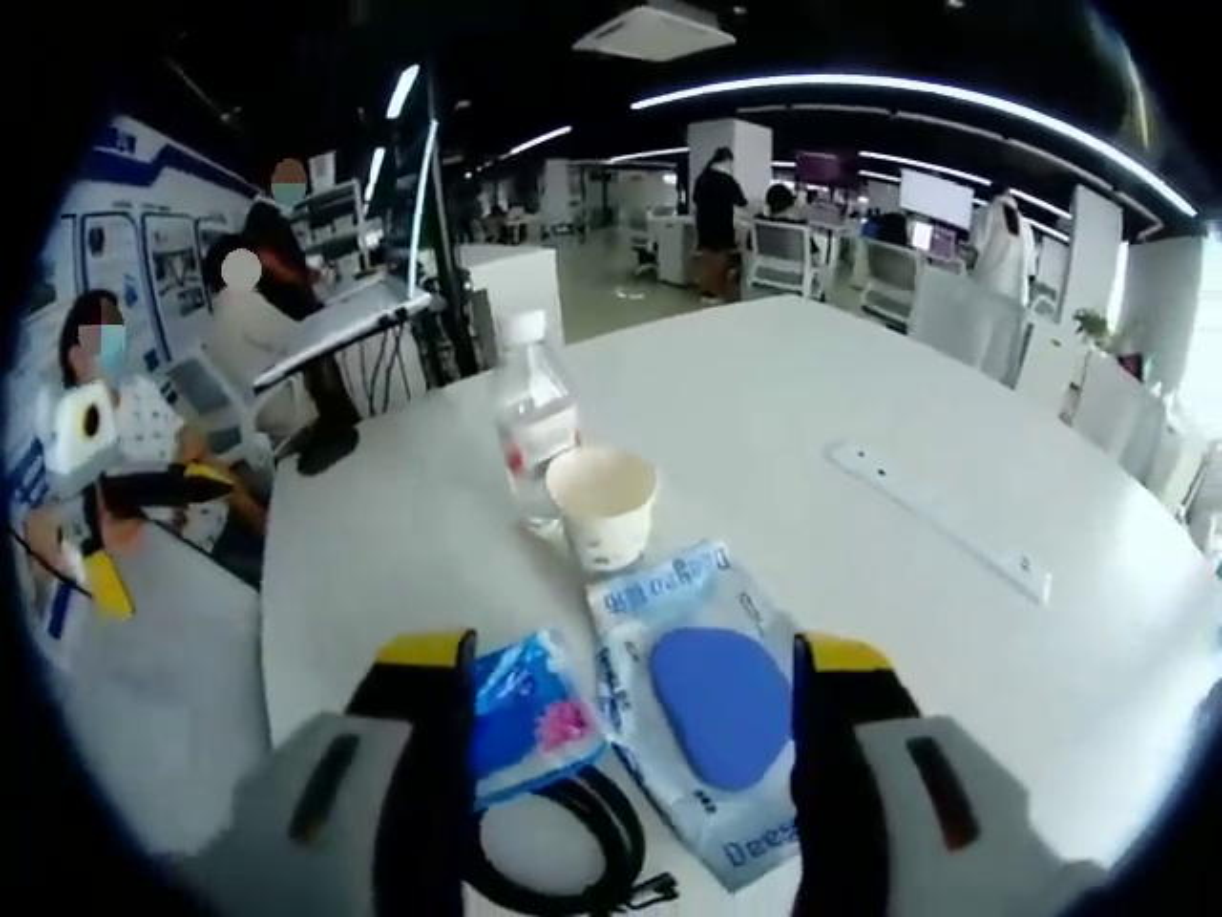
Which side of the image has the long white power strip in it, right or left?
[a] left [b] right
[b] right
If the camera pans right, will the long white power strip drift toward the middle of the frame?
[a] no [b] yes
[b] yes
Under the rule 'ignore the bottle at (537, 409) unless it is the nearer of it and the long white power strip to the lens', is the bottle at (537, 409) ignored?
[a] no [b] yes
[a] no
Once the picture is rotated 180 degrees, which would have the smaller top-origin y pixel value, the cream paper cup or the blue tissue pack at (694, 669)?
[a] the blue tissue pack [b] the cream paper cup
[a] the blue tissue pack
